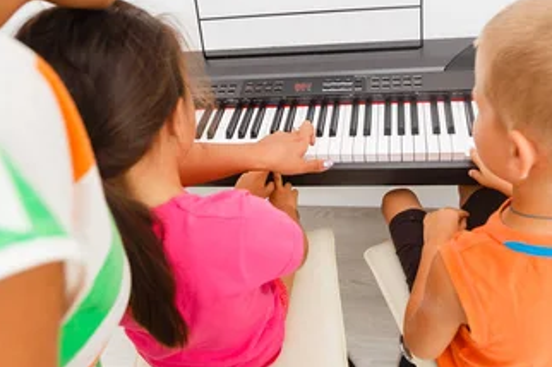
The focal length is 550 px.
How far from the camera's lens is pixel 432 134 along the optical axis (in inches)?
43.9

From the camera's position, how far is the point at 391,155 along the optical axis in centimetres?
111

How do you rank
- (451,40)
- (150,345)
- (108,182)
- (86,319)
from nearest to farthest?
(86,319)
(108,182)
(150,345)
(451,40)

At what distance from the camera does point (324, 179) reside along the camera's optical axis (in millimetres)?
1166

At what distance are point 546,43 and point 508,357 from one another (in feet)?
1.57

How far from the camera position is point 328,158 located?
1148mm

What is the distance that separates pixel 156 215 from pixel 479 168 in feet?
2.06

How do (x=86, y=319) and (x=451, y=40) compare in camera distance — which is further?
(x=451, y=40)

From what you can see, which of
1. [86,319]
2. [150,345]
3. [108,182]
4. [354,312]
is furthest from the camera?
[354,312]

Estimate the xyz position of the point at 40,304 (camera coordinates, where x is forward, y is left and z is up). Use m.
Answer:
(0.31, 0.12, -0.06)

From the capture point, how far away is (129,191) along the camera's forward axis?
822 millimetres

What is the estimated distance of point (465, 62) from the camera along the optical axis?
46.9 inches

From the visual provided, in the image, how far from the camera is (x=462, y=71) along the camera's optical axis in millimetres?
1179

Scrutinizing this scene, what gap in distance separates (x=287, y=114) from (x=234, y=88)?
0.14 meters

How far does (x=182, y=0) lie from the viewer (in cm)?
142

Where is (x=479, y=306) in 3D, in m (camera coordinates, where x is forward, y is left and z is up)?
(0.79, -0.29, -0.18)

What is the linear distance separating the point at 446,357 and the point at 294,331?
0.96ft

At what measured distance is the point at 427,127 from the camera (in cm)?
113

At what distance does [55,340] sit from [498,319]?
64 cm

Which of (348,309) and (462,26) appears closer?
(462,26)

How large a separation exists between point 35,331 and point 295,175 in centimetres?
89

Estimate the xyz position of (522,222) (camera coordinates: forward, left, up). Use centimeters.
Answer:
(80, -37, -6)

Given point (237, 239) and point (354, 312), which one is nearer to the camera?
point (237, 239)
